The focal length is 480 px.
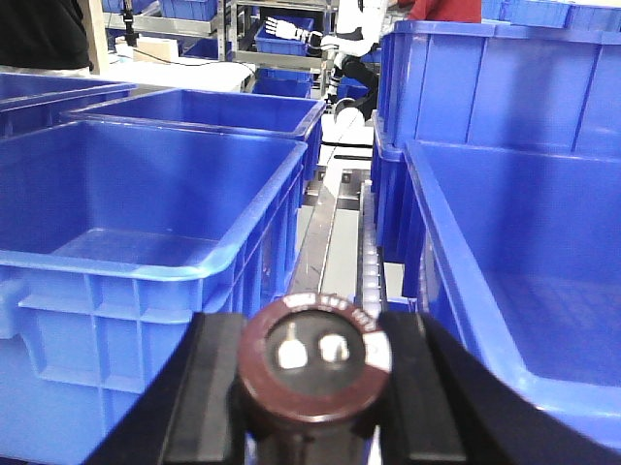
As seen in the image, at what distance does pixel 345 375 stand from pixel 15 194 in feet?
1.788

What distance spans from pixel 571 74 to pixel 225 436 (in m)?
0.613

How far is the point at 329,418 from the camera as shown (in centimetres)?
7.4

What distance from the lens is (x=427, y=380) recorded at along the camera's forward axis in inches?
3.36

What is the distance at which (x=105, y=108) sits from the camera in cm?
72.9

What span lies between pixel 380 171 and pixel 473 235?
16.4 centimetres

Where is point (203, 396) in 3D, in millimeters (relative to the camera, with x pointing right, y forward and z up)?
(-17, 80, -30)

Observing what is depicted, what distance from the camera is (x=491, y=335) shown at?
0.675 ft

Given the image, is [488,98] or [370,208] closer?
[488,98]

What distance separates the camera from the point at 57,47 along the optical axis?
56.60 inches

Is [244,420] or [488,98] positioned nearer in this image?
[244,420]

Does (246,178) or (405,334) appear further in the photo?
(246,178)

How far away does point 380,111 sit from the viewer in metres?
0.857

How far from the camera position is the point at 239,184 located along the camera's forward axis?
25.37 inches

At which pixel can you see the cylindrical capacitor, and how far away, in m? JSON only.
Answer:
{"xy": [315, 358], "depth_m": 0.084}

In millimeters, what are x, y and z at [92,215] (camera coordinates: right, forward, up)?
(-299, 668, 0)

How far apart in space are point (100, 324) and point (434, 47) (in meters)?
0.498

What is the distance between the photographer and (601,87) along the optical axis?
0.557m
